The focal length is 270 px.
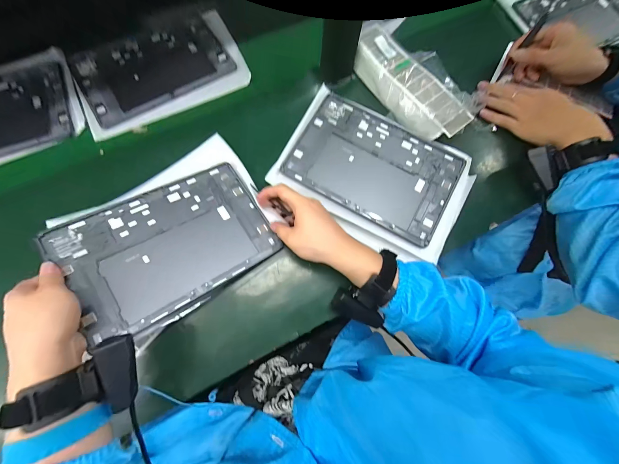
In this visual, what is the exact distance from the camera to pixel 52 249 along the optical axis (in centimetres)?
32.4

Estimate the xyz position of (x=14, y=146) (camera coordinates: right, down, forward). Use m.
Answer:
(-0.470, -0.136, 0.423)

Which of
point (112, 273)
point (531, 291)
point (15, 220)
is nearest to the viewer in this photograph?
point (112, 273)

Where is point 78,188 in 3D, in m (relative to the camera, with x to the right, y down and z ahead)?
(-0.367, -0.069, 0.424)

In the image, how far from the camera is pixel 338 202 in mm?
412

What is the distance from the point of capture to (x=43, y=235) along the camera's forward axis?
12.71 inches

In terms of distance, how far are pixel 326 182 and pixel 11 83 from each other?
0.57 metres

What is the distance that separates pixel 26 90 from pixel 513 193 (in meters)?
0.86

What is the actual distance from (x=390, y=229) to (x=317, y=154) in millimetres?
168

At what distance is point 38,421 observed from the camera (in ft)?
0.73

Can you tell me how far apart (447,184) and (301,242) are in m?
0.26

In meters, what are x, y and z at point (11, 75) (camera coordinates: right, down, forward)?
(-0.521, -0.274, 0.466)

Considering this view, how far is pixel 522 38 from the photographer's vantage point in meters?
0.48

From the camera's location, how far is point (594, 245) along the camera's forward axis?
354 mm

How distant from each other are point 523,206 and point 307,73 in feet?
1.43

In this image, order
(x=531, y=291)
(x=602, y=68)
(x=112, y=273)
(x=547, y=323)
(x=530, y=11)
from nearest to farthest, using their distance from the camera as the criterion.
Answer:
(x=112, y=273) < (x=602, y=68) < (x=530, y=11) < (x=531, y=291) < (x=547, y=323)

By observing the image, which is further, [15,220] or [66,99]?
[66,99]

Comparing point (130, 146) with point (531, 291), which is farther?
point (531, 291)

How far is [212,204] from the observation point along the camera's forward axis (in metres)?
0.40

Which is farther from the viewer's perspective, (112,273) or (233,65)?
(233,65)

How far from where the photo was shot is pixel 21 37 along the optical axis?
0.47 meters

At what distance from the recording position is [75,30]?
48.2 cm

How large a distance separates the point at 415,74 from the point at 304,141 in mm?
213
